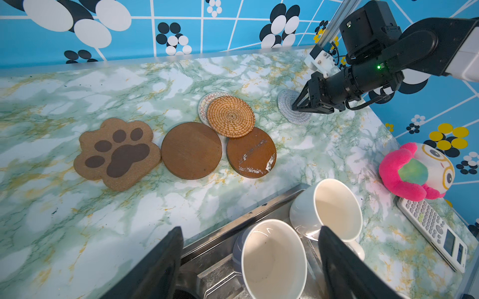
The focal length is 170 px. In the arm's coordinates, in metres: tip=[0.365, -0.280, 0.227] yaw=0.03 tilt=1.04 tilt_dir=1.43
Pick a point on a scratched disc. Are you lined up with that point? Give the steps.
Scratched disc: pixel (251, 152)
Spot straight below the gripper: (211, 243)
Offset right in the image ≈ 0.065 m
Offset up in the image ≈ 0.153 m
Image right, in the arm's axes = (cos(yaw), sin(yaw)) = (cos(0.03), sin(0.03)) = (1.000, 0.030)
Image up, in the arm's axes = (-sin(yaw), cos(yaw)) = (-0.030, 1.000)
Move = offset right × image right + offset up × image up = 0.065 × (1.000, 0.030) + 0.153 × (-0.030, 1.000) = (0.060, 0.155) m
Goal = tip + move = (0.365, -0.280) + (0.060, 0.155) = (0.425, -0.125) m
Distance to move = √(0.060² + 0.155²) = 0.166 m
Lined up (within 0.02 m)? 0.166 ≥ 0.02, so no
